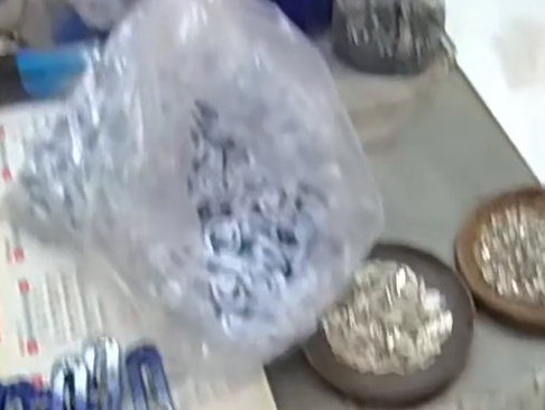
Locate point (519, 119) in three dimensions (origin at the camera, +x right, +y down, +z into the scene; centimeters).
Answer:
(20.5, -7.0, 59.2)

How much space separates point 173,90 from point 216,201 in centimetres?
8.1

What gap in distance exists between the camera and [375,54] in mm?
626

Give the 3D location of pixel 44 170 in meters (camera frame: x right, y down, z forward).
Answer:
(-0.160, -0.024, 0.524)

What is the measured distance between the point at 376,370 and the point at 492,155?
209 millimetres

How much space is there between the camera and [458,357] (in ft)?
1.515

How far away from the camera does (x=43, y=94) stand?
25.56 inches

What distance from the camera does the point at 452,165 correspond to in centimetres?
56.4

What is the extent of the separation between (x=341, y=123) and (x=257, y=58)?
6.4 centimetres

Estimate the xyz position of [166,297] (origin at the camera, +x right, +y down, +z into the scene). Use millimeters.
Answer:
(-67, 60, 466)

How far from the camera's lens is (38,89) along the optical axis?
2.116 ft

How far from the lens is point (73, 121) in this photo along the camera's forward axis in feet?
1.695

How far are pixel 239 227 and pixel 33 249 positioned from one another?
16.9 cm

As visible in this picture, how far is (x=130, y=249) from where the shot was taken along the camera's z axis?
0.474m

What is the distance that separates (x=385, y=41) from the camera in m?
0.624

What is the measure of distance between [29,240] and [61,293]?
0.056 metres

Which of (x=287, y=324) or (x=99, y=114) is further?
(x=99, y=114)

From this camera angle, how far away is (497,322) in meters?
0.472

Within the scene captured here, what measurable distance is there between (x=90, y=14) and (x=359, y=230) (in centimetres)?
29.3
